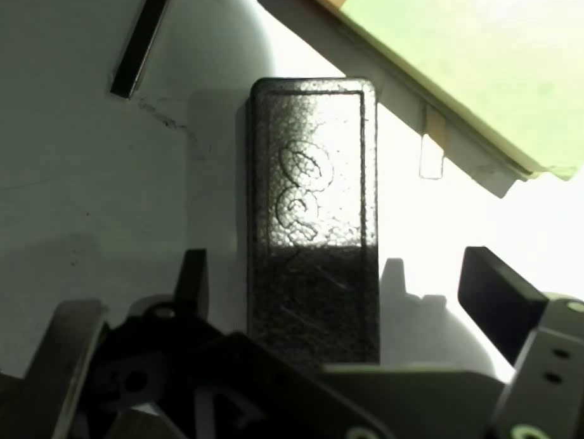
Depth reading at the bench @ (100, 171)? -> 0.206 metres
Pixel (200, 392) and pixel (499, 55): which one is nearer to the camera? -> pixel (200, 392)
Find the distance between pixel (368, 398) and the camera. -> 0.088 metres
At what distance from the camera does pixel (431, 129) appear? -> 0.211 metres
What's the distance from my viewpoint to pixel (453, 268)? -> 0.218 metres
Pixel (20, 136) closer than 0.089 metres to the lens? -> no
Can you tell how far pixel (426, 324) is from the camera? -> 0.217 metres
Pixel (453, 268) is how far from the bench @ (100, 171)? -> 0.167 metres
